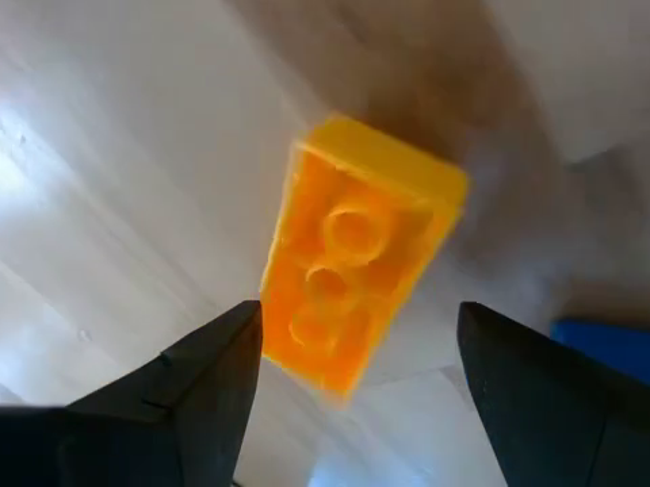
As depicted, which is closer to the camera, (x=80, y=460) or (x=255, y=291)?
(x=80, y=460)

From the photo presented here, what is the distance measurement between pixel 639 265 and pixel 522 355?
0.140ft

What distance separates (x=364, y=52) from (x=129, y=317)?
0.393 feet

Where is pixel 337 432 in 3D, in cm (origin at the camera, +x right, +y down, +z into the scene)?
(0.5, 6.9, 16.0)

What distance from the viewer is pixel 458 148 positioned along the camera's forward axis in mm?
93

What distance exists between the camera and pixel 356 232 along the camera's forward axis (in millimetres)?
86

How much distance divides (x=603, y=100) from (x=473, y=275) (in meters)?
0.047

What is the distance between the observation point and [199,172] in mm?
112

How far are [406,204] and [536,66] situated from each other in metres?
0.036

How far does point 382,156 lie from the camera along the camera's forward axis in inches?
3.19

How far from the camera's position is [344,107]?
9.4 centimetres

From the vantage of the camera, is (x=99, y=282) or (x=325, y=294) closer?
(x=325, y=294)

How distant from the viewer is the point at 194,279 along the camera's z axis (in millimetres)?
134

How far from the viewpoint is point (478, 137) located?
91mm

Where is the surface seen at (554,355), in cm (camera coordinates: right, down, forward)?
(4.0, 2.0, 7.6)

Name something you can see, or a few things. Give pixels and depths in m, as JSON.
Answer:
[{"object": "yellow-orange block", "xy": [352, 257], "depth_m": 0.088}]

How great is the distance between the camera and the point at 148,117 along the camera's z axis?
4.21 inches

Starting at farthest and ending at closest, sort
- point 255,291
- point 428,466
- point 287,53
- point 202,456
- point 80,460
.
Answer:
1. point 428,466
2. point 255,291
3. point 287,53
4. point 202,456
5. point 80,460
